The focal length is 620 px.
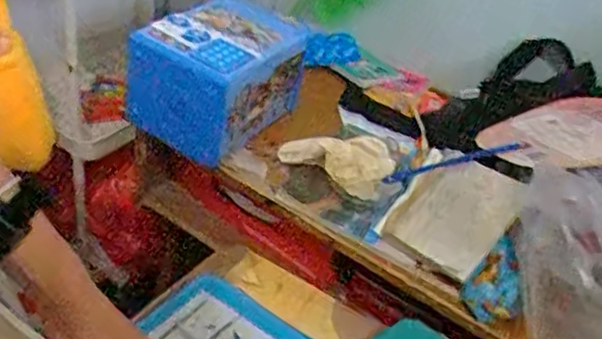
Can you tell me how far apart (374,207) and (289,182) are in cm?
11.2

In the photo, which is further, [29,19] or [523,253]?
[29,19]

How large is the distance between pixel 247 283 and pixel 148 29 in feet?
1.033

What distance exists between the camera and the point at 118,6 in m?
1.224

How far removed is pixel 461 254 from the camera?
0.597 meters

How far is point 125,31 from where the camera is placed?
123.5 cm

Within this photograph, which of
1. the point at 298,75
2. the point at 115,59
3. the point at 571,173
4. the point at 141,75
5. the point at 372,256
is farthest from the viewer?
the point at 115,59

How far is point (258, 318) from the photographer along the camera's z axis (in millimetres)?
647

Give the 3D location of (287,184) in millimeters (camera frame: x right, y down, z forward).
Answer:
(-16, 18, 724)

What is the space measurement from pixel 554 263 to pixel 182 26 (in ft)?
1.589

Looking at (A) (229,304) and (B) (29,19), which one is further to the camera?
(B) (29,19)

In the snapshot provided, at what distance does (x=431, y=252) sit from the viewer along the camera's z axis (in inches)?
24.25

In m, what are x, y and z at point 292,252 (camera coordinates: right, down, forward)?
(-0.012, 0.107, 0.801)

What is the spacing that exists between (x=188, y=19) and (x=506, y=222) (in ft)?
1.411

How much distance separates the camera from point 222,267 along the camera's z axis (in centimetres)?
70.3

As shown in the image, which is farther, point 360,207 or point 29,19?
point 29,19

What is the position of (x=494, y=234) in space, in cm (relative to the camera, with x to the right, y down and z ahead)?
(18.7, 6.3, 60.3)

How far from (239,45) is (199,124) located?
102mm

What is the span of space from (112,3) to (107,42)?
0.083m

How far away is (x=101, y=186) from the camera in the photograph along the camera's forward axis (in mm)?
927

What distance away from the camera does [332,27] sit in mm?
1048

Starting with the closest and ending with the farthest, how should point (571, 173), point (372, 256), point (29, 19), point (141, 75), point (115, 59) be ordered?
point (571, 173)
point (372, 256)
point (141, 75)
point (29, 19)
point (115, 59)

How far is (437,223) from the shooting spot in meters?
0.623
